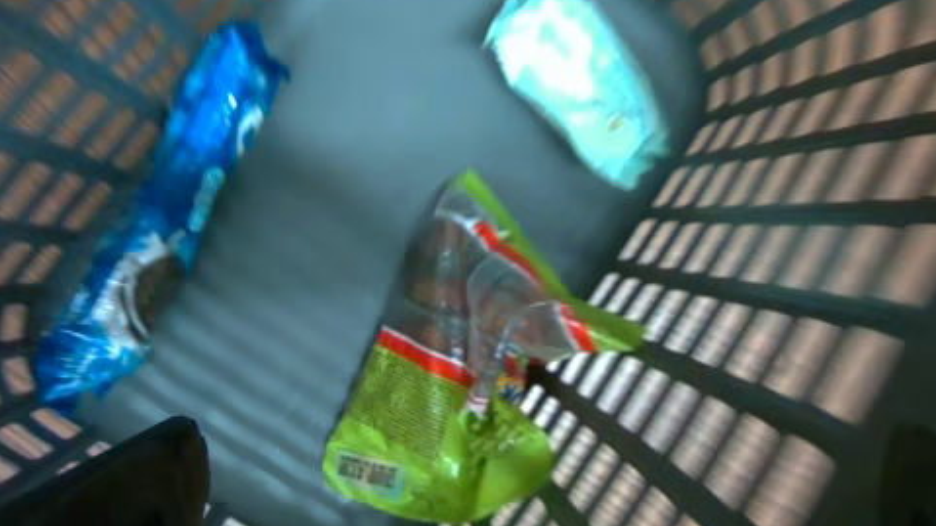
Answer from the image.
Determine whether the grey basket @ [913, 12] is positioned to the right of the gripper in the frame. yes
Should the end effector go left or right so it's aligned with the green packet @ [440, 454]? Left, as far as I can tell.
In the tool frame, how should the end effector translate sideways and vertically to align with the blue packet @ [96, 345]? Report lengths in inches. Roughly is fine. The gripper should go 7 in left and 4 in down.
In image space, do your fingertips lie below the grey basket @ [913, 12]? Yes.
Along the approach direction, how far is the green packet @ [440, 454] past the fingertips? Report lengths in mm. Roughly 152 mm ahead of the tips.
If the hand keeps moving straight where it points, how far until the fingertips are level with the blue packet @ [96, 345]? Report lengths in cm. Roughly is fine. 15 cm.
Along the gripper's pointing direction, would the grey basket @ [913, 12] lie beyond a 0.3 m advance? no
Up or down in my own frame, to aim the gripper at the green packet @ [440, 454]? The gripper should go down.
